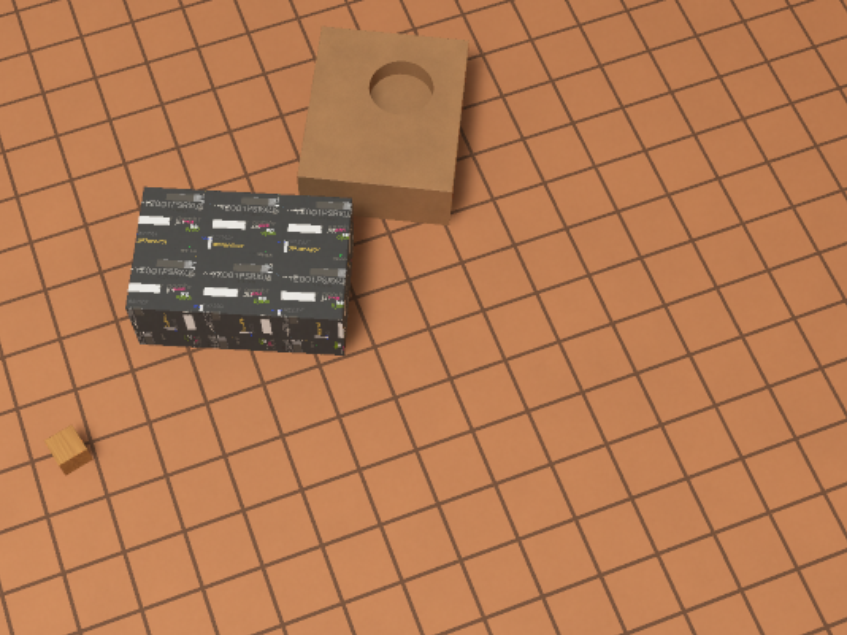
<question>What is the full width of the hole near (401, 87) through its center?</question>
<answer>48mm</answer>
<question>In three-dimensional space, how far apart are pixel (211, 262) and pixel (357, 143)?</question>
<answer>146mm</answer>
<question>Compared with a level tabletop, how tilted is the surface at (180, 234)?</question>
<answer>0 deg</answer>
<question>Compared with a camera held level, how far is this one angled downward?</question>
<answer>64 deg</answer>
